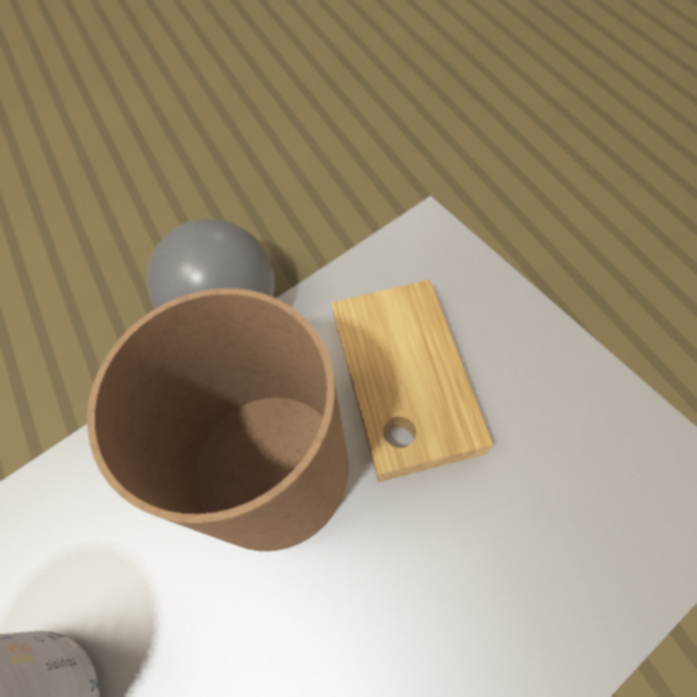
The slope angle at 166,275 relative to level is 36°.
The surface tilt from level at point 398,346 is 0°.
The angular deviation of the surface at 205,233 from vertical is 74°.
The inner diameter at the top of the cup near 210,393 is 77 mm.
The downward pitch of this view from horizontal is 64°.
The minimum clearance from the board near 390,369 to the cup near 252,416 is 11 mm.
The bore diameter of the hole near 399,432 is 16 mm.
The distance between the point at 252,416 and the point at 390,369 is 78 mm.
